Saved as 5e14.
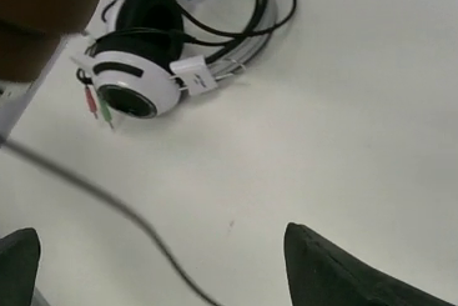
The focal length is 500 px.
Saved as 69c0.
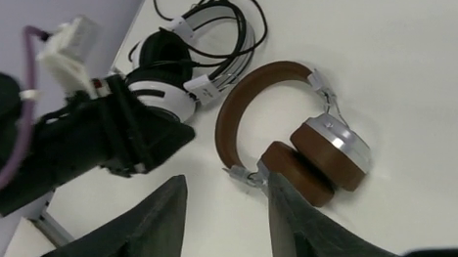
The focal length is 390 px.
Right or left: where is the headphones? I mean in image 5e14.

Left

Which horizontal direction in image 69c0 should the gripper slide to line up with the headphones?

Right

